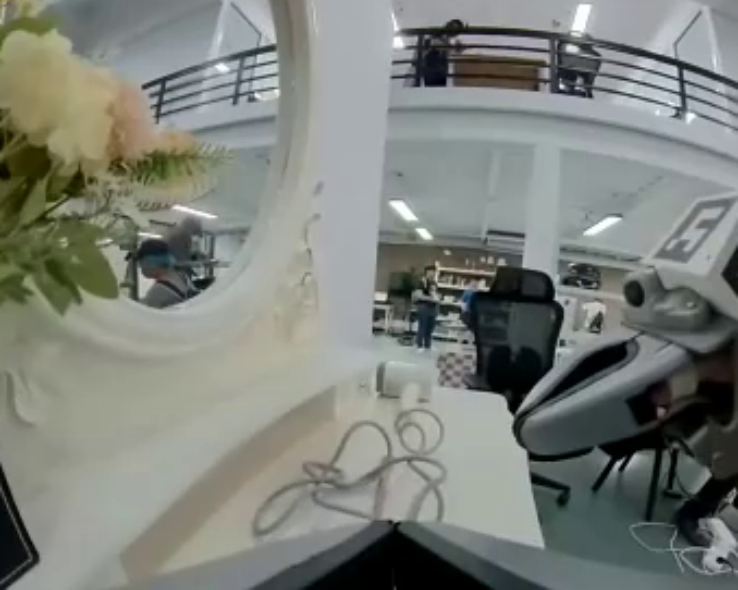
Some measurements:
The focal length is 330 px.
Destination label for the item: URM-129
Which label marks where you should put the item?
The item should go to the place labelled URM-129.
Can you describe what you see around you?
I'm looking across a white vanity-style table with a framed mirror, flowers on the left and a loosely coiled cable on top. Behind it is a large bright room with an office chair, shelves and a person standing in the background. Above, there's a balcony with a dark railing and people on it, and part of a grey and white machine shows on the right.
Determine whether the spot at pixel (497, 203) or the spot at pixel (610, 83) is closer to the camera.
the spot at pixel (610, 83)
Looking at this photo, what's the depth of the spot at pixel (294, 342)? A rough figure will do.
2 feet
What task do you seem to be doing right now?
I seem to be working at the white table, perhaps about to handle the item with the cable, but the exact task isn't clear from this view.
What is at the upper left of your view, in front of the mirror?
It's a bunch of pale flowers with green leaves.
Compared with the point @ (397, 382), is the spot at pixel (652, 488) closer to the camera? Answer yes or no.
no
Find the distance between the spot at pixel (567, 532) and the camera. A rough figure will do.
4 feet
